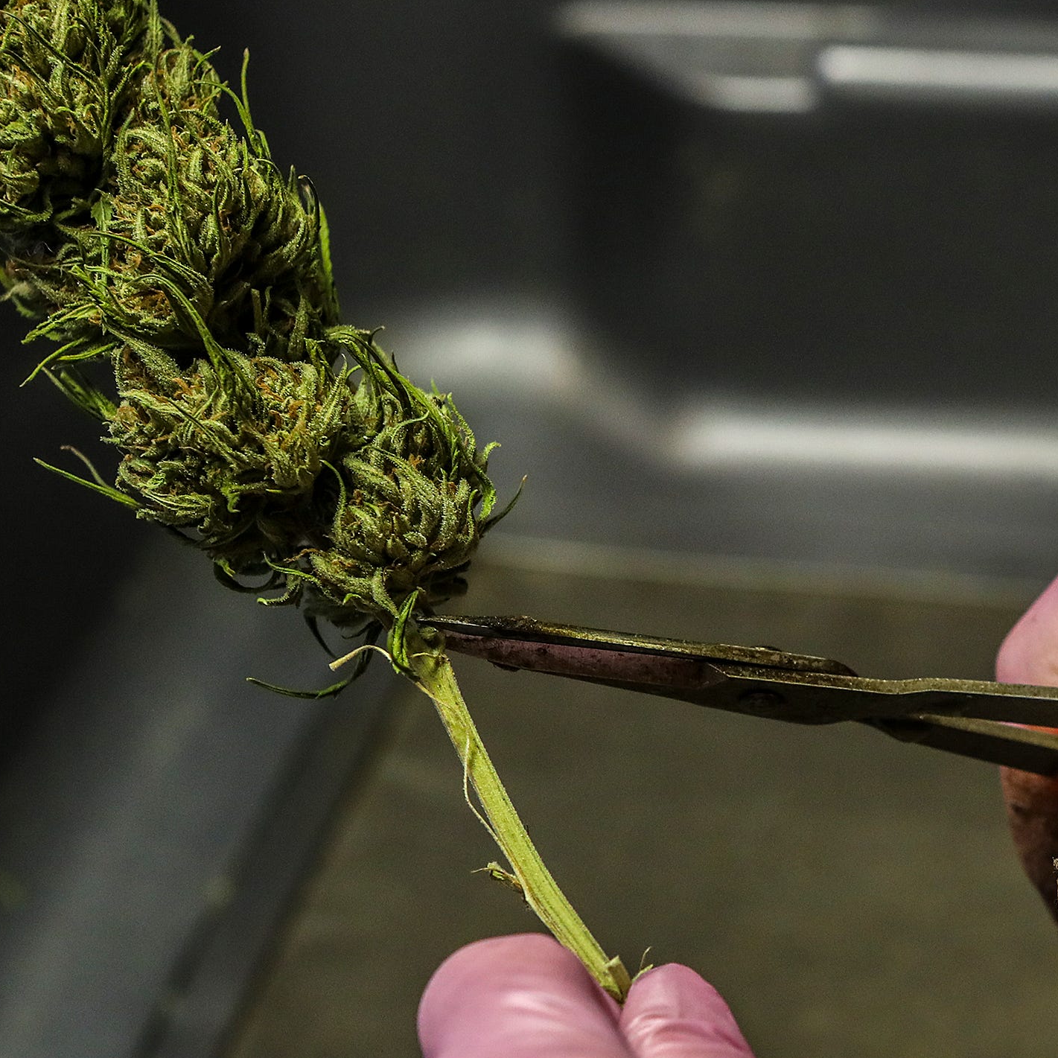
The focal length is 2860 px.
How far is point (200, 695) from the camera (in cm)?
56.7
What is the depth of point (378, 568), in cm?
35.4
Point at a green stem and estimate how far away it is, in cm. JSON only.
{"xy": [507, 822], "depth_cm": 36.8}
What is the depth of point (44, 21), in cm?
34.6
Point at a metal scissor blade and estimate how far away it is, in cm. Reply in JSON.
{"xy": [753, 677], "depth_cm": 36.9}
